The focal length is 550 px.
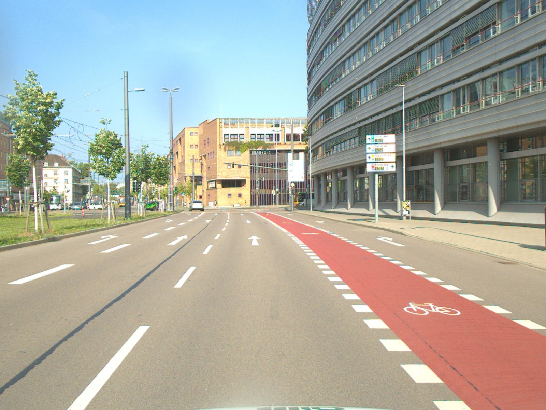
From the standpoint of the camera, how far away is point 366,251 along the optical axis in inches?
636

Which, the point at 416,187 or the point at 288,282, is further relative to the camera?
the point at 416,187

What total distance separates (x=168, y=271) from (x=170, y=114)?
56921mm

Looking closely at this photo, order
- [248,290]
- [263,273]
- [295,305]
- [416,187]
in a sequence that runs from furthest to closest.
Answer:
1. [416,187]
2. [263,273]
3. [248,290]
4. [295,305]

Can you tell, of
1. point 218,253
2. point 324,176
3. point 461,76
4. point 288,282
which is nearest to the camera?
point 288,282

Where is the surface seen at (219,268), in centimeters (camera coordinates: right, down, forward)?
(-118, 133, 1212)

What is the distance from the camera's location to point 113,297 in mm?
8522

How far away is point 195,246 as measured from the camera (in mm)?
17772

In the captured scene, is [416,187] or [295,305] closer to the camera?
[295,305]

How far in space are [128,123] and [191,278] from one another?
94.0ft

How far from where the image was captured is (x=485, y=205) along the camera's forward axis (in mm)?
30182

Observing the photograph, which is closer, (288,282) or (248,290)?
(248,290)

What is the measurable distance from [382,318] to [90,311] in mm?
3898

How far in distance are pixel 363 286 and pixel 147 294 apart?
3.73 meters

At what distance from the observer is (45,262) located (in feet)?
41.8

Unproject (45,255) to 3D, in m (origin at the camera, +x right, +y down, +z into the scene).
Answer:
(-5.97, 1.26, 14.48)

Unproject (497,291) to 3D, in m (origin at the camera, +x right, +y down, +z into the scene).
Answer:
(3.82, 1.41, 9.41)

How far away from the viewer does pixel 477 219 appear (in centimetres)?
2991

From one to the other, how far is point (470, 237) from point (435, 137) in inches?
544

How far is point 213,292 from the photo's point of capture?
9056 mm

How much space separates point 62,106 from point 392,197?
28178 mm

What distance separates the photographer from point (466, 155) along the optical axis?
106 ft

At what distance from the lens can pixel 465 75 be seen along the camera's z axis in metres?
30.6
